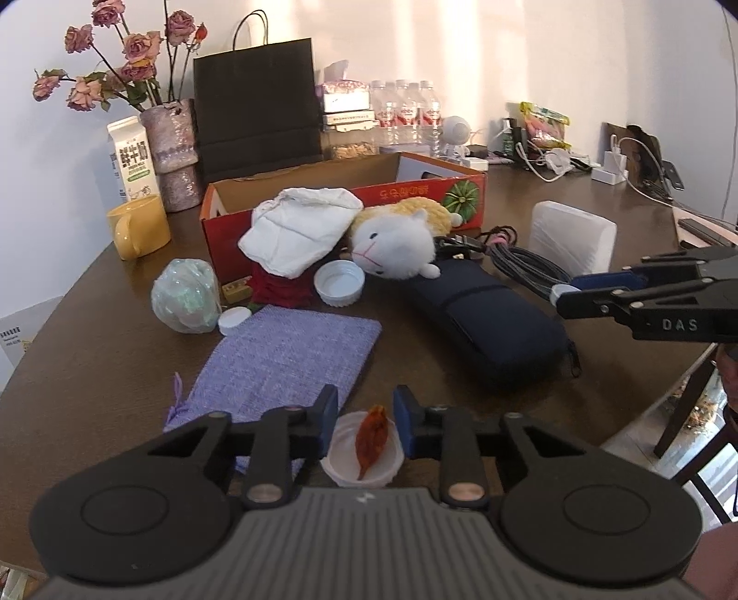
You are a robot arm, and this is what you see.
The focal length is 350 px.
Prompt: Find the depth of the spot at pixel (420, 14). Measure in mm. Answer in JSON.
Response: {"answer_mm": 642}

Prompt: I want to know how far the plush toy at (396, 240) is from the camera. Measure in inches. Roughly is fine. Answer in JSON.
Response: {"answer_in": 10}

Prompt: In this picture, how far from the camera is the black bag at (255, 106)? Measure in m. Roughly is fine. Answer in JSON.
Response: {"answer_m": 0.59}

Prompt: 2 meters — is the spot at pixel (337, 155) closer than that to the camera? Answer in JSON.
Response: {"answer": true}

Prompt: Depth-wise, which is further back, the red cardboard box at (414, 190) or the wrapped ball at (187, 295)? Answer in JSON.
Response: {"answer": "red cardboard box"}

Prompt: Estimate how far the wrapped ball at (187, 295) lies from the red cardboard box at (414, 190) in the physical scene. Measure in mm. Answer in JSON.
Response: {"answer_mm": 253}

